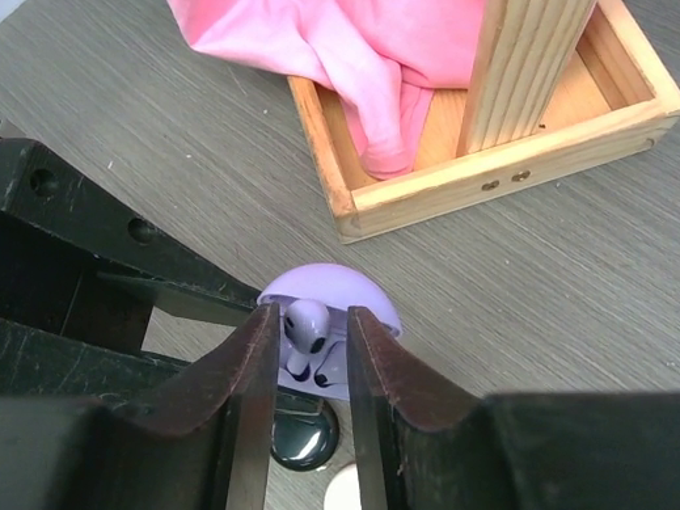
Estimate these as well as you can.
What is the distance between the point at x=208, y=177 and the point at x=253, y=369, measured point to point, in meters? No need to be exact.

Around 0.34 meters.

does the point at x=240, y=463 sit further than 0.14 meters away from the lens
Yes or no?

No.

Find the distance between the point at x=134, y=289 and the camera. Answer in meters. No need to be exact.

Around 0.18 meters.

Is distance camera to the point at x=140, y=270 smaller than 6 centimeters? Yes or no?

No.

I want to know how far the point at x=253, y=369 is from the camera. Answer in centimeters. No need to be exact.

Around 10 centimeters.

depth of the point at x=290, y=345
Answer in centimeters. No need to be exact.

Around 16 centimeters.

